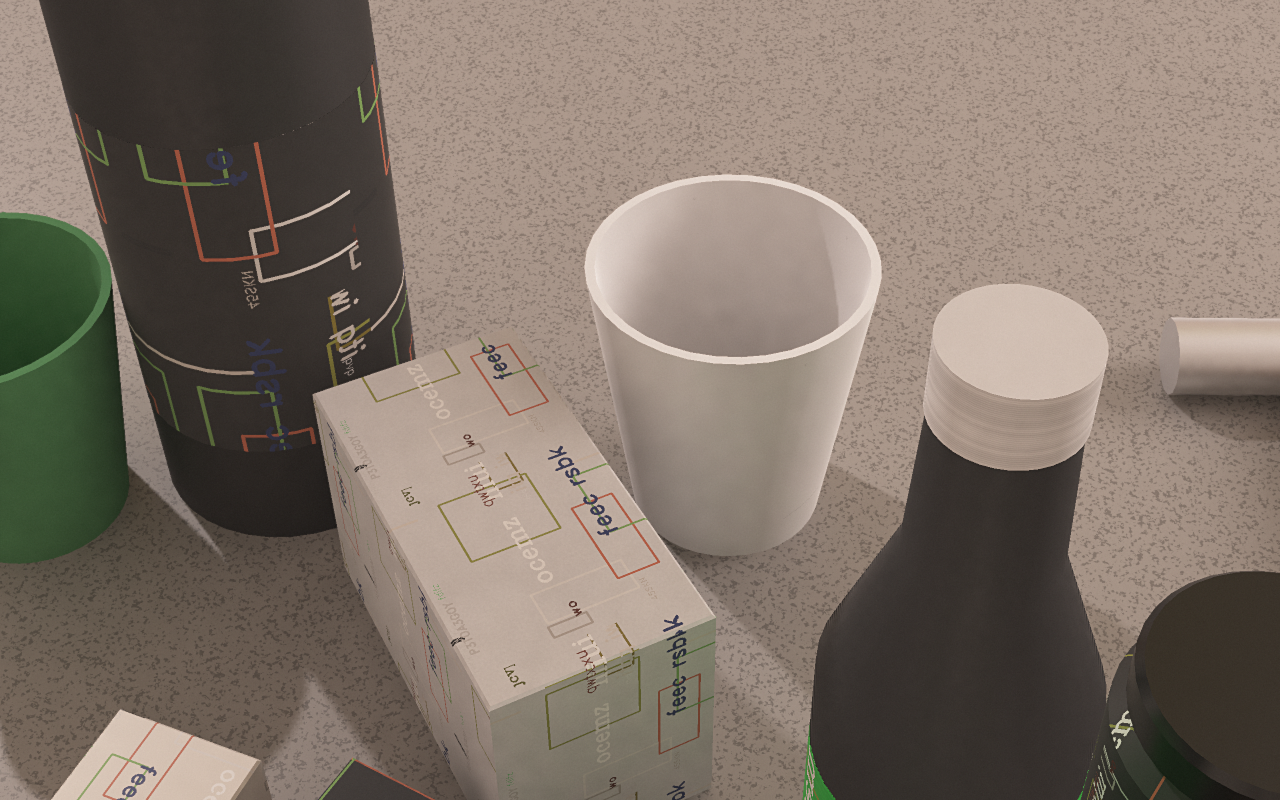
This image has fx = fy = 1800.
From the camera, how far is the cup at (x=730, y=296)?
Roughly 0.592 meters.
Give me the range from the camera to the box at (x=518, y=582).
Roughly 0.473 meters.
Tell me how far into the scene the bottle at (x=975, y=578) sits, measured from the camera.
Roughly 0.332 meters.
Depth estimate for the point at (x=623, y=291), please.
Roughly 0.568 meters.
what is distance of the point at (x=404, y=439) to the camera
Roughly 0.512 meters.
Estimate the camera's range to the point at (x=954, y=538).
Roughly 0.328 meters.
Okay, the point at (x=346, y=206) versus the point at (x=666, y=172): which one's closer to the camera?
The point at (x=346, y=206).
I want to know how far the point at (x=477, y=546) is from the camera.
Roughly 0.482 meters.
